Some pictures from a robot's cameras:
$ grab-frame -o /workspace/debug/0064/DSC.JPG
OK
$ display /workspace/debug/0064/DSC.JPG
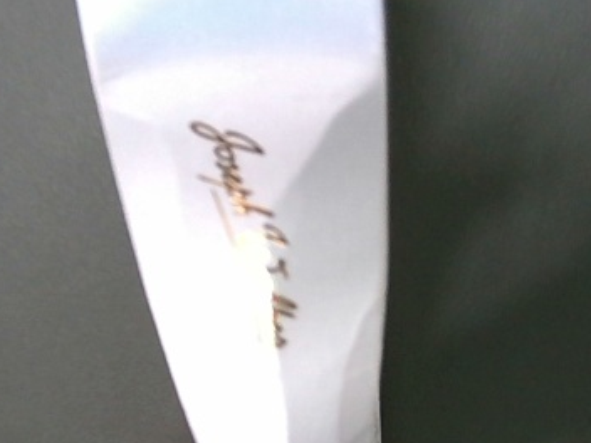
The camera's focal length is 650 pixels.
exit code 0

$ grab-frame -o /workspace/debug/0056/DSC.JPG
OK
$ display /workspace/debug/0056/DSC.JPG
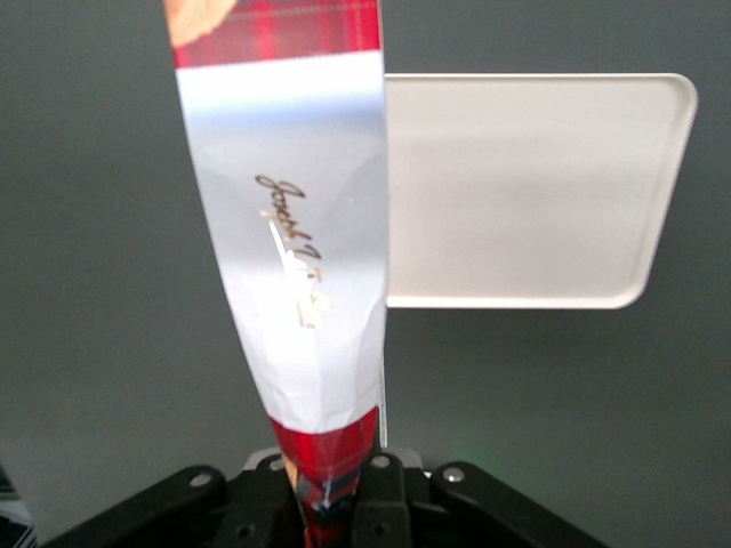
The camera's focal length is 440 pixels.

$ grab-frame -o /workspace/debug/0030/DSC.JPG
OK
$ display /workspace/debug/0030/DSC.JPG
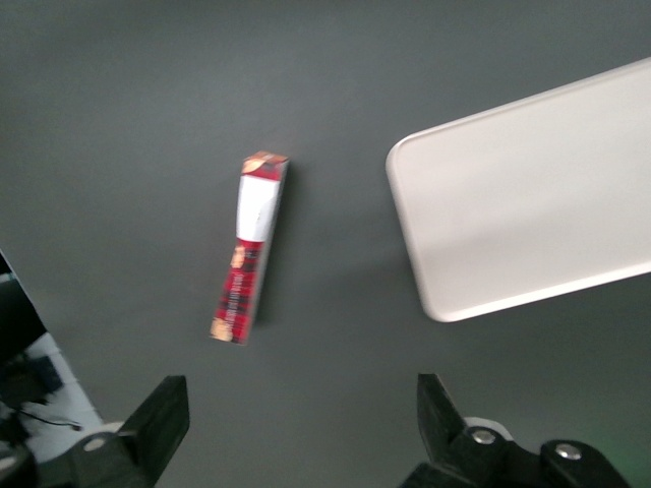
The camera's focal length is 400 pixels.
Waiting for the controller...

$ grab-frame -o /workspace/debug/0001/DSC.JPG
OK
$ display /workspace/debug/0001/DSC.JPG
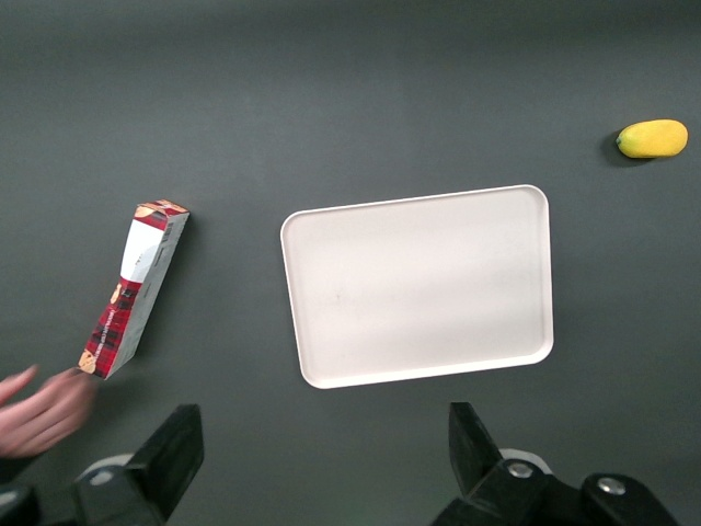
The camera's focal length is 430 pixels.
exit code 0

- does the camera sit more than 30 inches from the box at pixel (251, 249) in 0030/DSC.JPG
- no
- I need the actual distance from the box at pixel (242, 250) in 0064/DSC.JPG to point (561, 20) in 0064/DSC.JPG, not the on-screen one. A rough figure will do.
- 4 inches
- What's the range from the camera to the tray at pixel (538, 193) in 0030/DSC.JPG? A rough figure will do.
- 19 inches
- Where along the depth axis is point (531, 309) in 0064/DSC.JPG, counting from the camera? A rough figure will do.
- 7 inches
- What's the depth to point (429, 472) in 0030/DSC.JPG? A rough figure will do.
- 3 inches
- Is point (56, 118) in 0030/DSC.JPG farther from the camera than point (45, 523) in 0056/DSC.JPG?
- no
